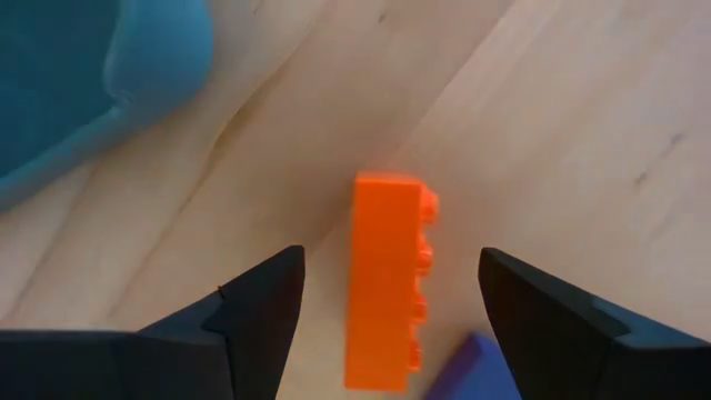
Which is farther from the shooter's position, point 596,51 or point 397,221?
point 596,51

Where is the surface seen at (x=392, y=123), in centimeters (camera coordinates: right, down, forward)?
(1.3, -3.0, 13.5)

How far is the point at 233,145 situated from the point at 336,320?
7.9 centimetres

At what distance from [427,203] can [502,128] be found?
55 millimetres

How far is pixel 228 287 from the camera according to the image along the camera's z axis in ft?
0.253

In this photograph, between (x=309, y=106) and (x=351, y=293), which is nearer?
(x=351, y=293)

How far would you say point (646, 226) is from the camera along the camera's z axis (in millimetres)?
142

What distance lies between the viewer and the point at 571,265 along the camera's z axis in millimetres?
143

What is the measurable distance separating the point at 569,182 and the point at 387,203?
84mm

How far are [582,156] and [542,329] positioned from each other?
92mm

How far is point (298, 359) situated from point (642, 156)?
0.518 feet

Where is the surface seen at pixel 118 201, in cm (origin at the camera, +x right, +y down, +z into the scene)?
(-9.2, -0.1, 13.6)

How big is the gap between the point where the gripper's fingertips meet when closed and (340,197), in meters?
0.040

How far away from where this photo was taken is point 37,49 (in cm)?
12.9

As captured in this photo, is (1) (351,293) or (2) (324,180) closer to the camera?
(1) (351,293)

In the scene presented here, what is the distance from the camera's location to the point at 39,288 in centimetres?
13.9

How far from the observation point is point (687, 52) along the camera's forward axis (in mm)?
133

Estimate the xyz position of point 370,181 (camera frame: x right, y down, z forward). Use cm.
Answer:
(0.3, -0.6, 10.0)

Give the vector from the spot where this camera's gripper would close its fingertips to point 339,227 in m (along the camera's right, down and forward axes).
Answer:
(-0.018, -0.010, 0.029)

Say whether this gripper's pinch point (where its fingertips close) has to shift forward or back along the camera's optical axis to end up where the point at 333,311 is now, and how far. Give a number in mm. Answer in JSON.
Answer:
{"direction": "forward", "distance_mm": 33}

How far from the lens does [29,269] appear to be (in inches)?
5.45

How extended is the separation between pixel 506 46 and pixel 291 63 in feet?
0.261

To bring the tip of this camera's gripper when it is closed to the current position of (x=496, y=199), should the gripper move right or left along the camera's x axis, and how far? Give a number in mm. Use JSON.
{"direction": "right", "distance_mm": 43}

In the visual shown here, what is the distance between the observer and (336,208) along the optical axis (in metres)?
0.138

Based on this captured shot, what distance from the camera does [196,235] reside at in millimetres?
138
